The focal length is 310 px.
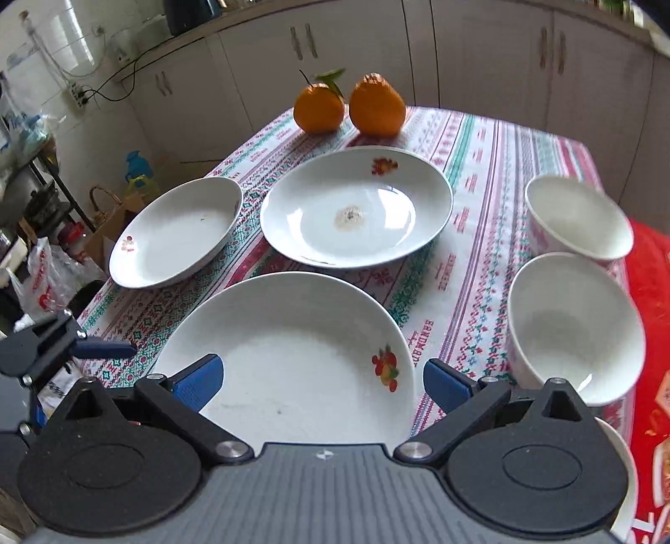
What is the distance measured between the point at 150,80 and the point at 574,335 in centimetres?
187.3

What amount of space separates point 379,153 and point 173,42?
1.363 m

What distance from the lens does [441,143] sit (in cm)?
37.6

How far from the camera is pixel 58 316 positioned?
0.604ft

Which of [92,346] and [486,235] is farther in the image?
[486,235]

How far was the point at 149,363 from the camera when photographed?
24.6 cm

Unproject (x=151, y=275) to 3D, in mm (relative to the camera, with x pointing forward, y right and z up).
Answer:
(311, -194, 13)

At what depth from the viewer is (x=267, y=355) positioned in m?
0.231

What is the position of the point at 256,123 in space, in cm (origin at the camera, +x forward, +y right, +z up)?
(124.7, -30.9, 74.1)

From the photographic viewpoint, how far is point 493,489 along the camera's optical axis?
1.62 inches

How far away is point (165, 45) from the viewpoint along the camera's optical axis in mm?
971

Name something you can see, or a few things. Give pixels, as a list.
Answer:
- red mat (653, 293)
- basket (104, 209)

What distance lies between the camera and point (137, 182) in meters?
1.130

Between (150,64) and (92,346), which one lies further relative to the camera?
(150,64)

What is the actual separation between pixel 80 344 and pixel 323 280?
0.640 ft

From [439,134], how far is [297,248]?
0.293 m

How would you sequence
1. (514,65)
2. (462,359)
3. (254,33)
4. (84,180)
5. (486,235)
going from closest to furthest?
(462,359) → (486,235) → (514,65) → (254,33) → (84,180)

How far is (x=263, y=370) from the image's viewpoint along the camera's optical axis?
0.224 meters
